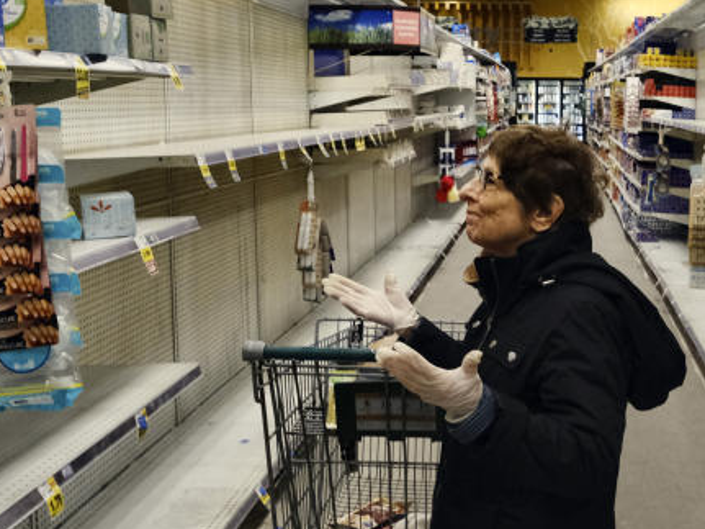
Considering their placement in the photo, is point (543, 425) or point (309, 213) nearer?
point (543, 425)

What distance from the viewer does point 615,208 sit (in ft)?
46.1

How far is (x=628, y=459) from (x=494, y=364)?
9.78 feet

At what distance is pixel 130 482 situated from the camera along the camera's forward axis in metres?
3.79

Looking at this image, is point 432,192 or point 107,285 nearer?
point 107,285

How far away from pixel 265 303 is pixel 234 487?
1.94 m

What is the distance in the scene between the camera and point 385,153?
7139 millimetres

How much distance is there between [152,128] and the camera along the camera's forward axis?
13.7ft

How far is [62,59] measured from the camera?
2.20 meters

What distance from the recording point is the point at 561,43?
69.6ft

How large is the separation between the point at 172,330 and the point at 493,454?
298 centimetres

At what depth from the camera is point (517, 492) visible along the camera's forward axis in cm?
165

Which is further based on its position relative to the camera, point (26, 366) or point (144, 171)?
point (144, 171)

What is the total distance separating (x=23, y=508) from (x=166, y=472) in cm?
165

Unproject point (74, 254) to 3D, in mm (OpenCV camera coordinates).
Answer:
(-697, -29, 2459)

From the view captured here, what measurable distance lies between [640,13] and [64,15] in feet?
67.2

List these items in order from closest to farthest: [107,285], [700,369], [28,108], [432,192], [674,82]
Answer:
1. [28,108]
2. [107,285]
3. [700,369]
4. [674,82]
5. [432,192]

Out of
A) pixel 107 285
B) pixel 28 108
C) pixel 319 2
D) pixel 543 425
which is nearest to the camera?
pixel 543 425

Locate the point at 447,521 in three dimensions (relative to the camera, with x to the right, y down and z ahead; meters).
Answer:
(0.19, 0.50, 1.77)

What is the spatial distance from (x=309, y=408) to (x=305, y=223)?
1999 millimetres

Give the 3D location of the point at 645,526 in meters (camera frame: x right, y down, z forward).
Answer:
(1.22, 1.10, 3.61)

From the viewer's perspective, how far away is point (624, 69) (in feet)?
41.5

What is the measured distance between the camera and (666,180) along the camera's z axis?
9.83 m
